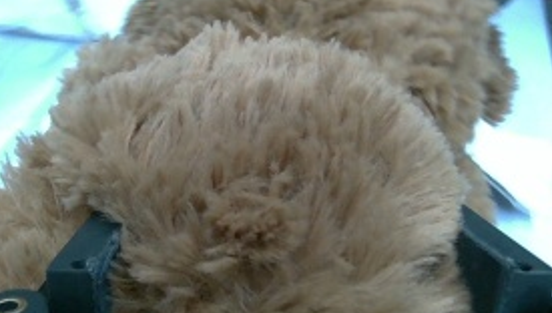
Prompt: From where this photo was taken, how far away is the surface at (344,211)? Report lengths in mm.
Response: 75 mm.

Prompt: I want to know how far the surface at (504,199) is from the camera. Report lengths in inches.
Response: 9.1 in.

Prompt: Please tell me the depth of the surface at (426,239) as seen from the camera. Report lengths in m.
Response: 0.077 m.

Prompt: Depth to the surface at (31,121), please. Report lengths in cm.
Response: 26.2 cm.

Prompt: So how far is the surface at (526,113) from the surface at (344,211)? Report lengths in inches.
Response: 9.5 in.

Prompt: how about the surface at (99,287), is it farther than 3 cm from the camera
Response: Yep.

